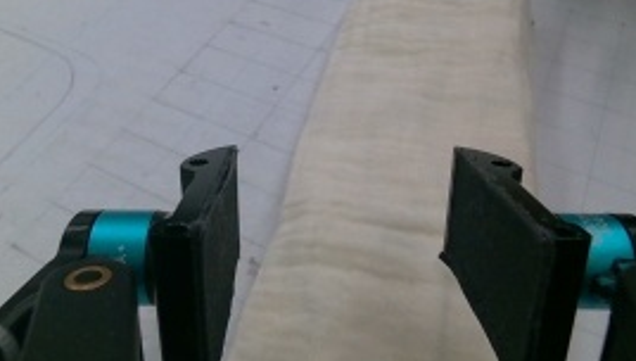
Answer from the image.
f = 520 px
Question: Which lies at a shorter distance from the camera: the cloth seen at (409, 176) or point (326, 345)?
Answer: point (326, 345)

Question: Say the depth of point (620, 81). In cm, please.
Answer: 22.3 cm

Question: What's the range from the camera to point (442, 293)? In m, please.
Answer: 0.164 m

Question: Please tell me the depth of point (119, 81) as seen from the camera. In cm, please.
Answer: 22.0 cm

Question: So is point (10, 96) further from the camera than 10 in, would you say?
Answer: no

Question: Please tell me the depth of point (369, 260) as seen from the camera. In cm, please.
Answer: 17.0 cm

